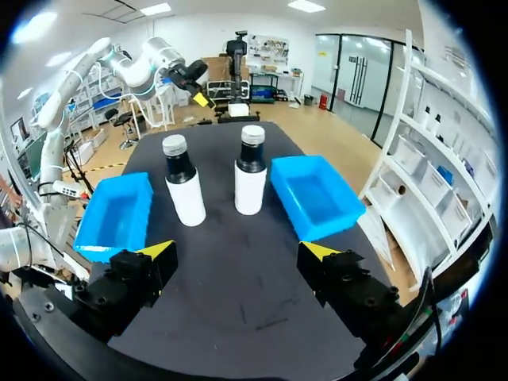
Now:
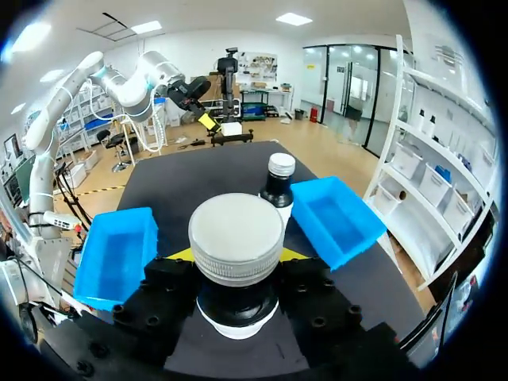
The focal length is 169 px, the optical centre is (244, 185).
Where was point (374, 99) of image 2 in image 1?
[384, 92]
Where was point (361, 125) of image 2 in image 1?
[370, 117]
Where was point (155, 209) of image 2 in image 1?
[151, 174]
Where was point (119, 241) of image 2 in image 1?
[118, 203]
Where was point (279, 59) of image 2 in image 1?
[291, 44]
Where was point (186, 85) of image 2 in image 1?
[185, 68]
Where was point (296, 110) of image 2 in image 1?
[306, 96]
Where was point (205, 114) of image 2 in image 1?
[200, 94]
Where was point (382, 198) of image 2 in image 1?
[382, 190]
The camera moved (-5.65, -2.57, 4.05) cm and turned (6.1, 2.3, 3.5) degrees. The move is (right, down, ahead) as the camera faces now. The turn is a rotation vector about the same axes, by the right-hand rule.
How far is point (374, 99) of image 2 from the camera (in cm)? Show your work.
Match in image 1: (384, 92)
Lens distortion: too large to triangulate
Estimated depth ≈ 225.3 cm
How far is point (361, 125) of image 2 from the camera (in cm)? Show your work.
Match in image 1: (370, 117)
Lens distortion: too large to triangulate
Estimated depth ≈ 279.3 cm
